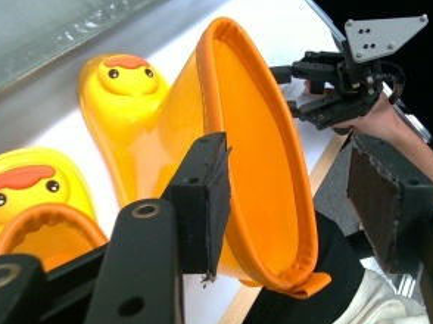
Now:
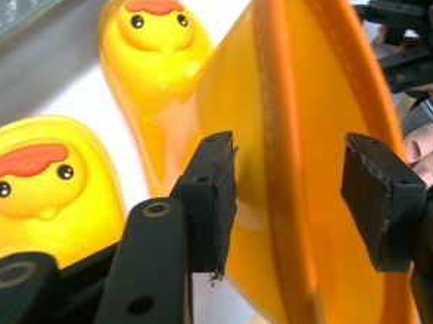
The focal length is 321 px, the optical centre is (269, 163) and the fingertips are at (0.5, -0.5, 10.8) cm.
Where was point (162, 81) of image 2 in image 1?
[133, 117]
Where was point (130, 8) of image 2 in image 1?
[107, 64]
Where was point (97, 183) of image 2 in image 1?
[78, 197]
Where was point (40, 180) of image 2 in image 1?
[32, 192]
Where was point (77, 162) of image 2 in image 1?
[62, 179]
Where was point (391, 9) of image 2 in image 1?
[310, 68]
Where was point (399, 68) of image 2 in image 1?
[321, 110]
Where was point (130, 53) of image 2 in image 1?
[106, 97]
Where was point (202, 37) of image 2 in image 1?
[164, 85]
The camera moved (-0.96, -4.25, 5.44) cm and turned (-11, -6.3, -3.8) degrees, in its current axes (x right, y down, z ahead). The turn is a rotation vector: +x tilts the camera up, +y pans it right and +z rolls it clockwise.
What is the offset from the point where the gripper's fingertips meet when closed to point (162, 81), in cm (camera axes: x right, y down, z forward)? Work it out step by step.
Same point in image 1: (133, 117)
Lens distortion: small
Without the rotation = (133, 117) rotated by (11, 6.3, 3.8) degrees = (173, 47)
Parallax in y = 47 − 81 = -34 px
Pixels from centre = 47 − 163 = -116 px
Depth = (focal length × move down − pixels from centre × move ahead) / parallax = (321 × (-4.25) − (-116) × 5.44) / (-34) = (-1364.25 − (-631.04)) / (-34) = -733.21 / (-34) = 21.6 cm
Right of the camera = (x − centre x) × depth / focal length = (162 − 269) × 21.6 / 321 = -7.2 cm
Down from the camera = (y − centre y) × depth / focal length = (81 − 163) × 21.6 / 321 = -5.5 cm
Offset = (right, down, depth) − fingertips = (-7.2, -5.5, 21.6) − (0.5, -0.5, 10.8) = (-7.7, -5.0, 10.8) cm
Would closing now pinch that exact spot? no
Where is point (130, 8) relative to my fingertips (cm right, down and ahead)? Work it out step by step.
Same point in image 1: (107, 64)
Lens distortion: small
Without the rotation = (107, 64) rotated by (11, 6.3, 3.8) degrees = (147, -12)
Parallax in y = -12 − 8 = -20 px
Pixels from centre = -12 − 163 = -175 px
Depth = (focal length × move down − pixels from centre × move ahead) / parallax = (321 × (-4.25) − (-175) × 5.44) / (-20) = (-1364.25 − (-952)) / (-20) = -412.25 / (-20) = 20.6 cm
Right of the camera ≈ -9.1 cm
Down from the camera ≈ -10.1 cm
Offset = (right, down, depth) − fingertips = (-9.1, -10.1, 20.6) − (0.5, -0.5, 10.8) = (-9.6, -9.6, 9.8) cm
Would closing now pinch that exact spot? no
